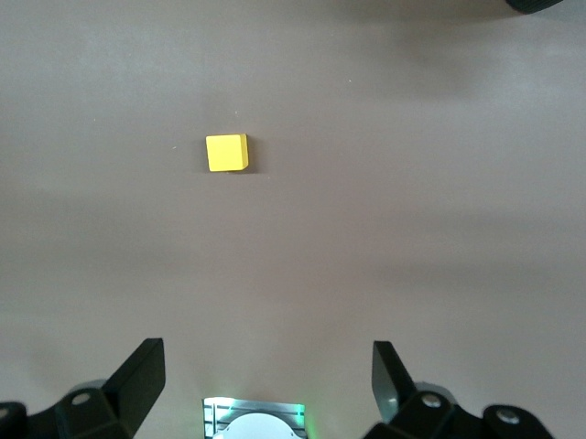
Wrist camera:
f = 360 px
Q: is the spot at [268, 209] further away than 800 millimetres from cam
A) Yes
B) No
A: B)
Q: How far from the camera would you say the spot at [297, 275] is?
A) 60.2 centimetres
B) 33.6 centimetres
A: A)
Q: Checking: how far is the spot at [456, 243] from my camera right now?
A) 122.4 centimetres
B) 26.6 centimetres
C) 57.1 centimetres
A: C)
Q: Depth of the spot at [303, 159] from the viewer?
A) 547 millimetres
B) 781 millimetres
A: A)
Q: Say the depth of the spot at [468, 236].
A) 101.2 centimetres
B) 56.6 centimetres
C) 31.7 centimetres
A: B)
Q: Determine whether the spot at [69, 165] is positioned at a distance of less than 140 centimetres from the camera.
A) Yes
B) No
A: A)
